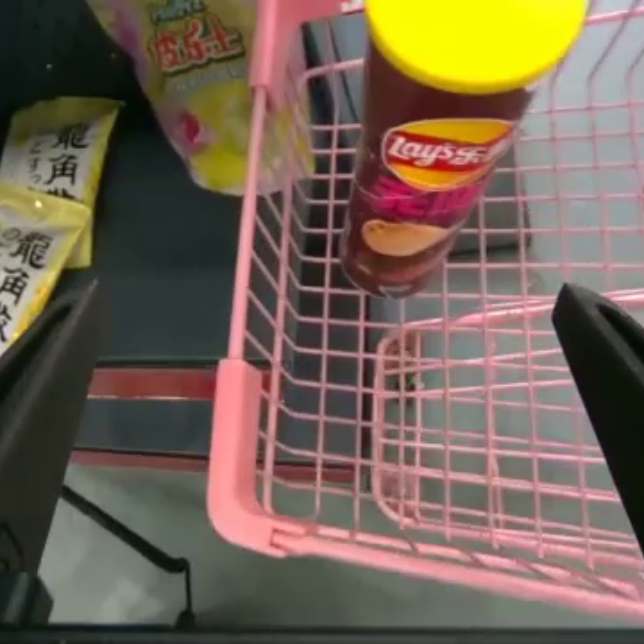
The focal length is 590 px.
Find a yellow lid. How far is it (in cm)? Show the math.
Position in the image: (466, 45)
Edge pixels: (378, 47), (567, 47)
Apparent size = 567 - 378 = 189 px
True size ≈ 5.7 cm
Depth = focal length * true size / apparent size = 590 * 5.7 / 189 = 17.8 cm
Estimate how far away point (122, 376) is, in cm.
53.6
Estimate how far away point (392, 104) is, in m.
0.20
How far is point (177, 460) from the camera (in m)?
0.94
